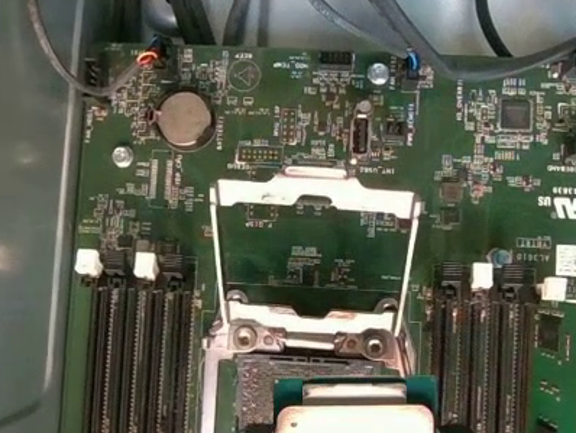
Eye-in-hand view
How much depth separates point (164, 48) from point (133, 13)? 3.5 centimetres.
Depth estimate for the cpu cover at (369, 197), please. 20.9 centimetres.
depth from camera for point (126, 223) 21.8 centimetres.
Tell me the distance between the camera and point (116, 383). 21.2 centimetres.
